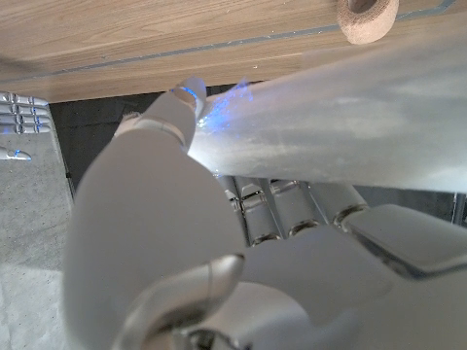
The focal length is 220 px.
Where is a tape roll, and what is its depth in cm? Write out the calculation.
Location: (367, 17)
Endpoints: (338, 22), (394, 22)
Size in pixels = 394 - 338 = 56 px
Actual size ~ 6.7 cm
Depth = focal length * actual size / size in pixels = 220 * 6.7 / 56 = 26.3 cm
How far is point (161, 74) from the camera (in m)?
0.588
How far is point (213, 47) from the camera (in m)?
0.444
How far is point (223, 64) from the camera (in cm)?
53.4
